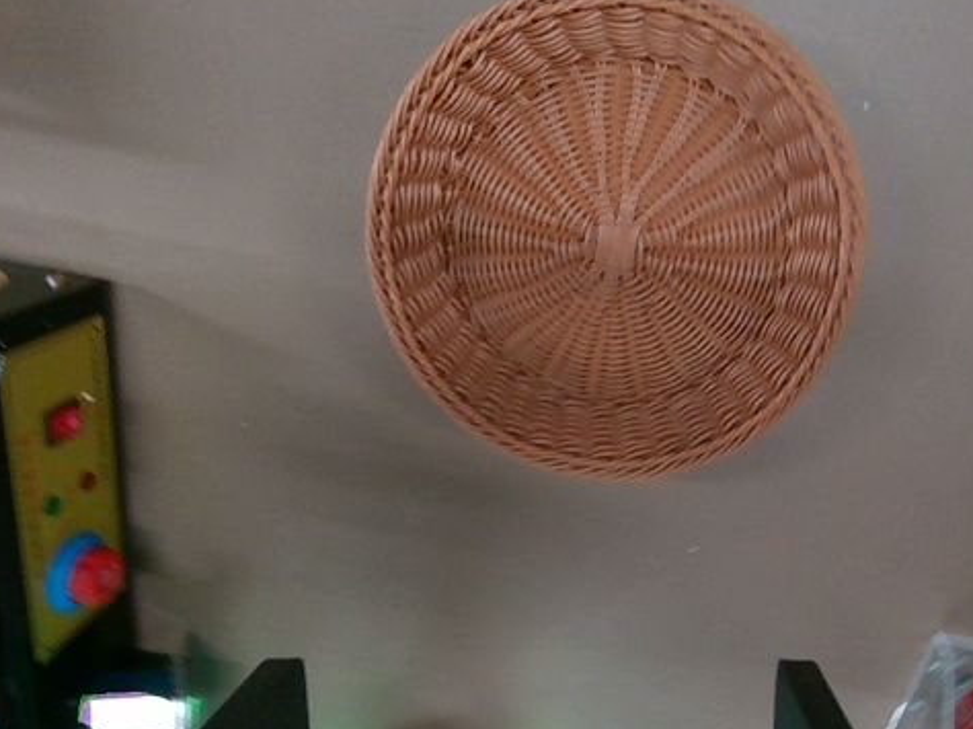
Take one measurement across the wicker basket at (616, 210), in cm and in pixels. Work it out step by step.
Physical size ≈ 29.0 cm
Edges: (368, 226), (863, 226)
Size in pixels = 863 - 368 = 495 px
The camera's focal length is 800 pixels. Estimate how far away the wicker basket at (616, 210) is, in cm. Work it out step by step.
Depth = focal length × physical size / size in pixels = 800 × 29.0 / 495 = 46.9 cm
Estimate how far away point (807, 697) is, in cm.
13.0
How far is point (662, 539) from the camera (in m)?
0.61
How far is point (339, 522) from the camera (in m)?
0.62
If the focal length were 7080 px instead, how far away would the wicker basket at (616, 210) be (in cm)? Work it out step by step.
Depth = focal length × physical size / size in pixels = 7080 × 29.0 / 495 = 414.8 cm
